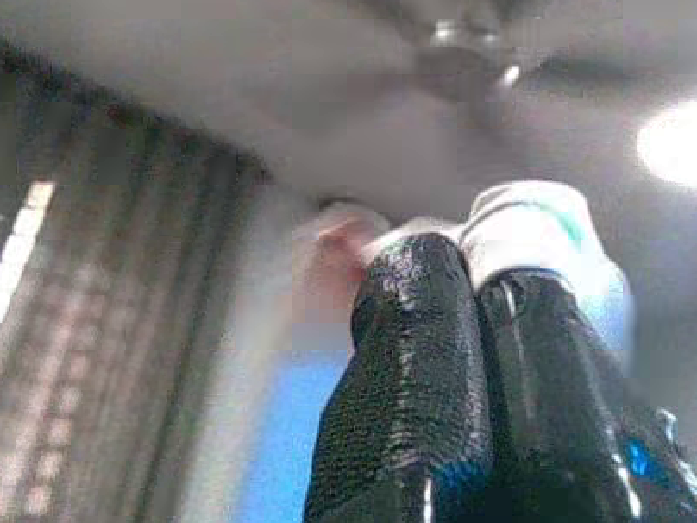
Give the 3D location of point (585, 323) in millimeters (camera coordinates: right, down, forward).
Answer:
(24, 6, 70)

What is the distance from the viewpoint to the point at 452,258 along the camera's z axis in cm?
8.3

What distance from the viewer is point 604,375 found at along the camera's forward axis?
0.063m

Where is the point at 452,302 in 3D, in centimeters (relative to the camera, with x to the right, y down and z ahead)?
(1.1, 0.4, 7.3)

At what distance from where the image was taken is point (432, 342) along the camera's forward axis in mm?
68

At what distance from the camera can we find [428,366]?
0.214 feet

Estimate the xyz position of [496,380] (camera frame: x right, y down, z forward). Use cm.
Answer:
(1.4, 1.1, 6.7)

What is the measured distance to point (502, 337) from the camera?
0.071 metres

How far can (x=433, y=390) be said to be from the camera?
0.063m

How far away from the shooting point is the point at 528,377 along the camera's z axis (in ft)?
0.213

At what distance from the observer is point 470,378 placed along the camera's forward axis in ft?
0.218

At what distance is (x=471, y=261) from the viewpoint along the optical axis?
0.087 metres

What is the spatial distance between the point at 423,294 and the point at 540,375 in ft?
0.051
